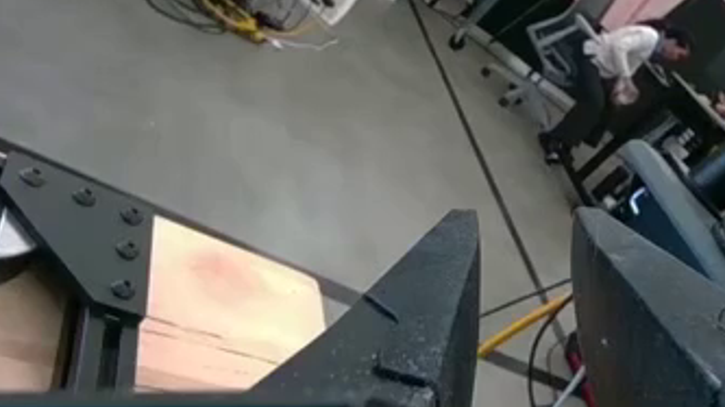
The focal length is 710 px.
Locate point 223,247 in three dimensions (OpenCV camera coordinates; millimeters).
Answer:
(-65, 20, 360)

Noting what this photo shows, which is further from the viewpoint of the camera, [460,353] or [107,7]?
[107,7]

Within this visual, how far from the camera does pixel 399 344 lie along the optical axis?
0.067 m

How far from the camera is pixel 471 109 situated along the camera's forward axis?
3859mm

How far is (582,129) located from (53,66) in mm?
2997

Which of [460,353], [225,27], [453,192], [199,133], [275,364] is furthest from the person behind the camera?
[453,192]

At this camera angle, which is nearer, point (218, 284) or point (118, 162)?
point (218, 284)

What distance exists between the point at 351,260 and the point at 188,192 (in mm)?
511

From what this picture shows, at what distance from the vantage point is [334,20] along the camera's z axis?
3230 mm

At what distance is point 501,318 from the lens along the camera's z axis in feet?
7.977

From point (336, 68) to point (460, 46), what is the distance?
6.100ft

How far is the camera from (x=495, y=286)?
254.9 centimetres

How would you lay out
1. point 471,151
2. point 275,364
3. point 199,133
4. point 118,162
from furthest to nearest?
point 471,151, point 199,133, point 118,162, point 275,364

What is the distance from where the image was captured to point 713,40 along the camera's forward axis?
3471 mm

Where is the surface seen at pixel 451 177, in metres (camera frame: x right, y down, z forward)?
(0.388, -0.113, 2.992)

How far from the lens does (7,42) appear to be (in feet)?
5.748

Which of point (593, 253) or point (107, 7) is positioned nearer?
point (593, 253)

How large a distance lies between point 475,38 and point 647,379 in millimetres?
5018

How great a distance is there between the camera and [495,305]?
8.090 ft

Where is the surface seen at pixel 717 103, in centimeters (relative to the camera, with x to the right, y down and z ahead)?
(196.7, -54.5, 362.5)

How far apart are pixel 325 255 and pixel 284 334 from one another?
1.640 metres

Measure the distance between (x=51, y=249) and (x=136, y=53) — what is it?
191.8cm

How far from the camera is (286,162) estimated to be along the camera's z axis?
2.208 meters
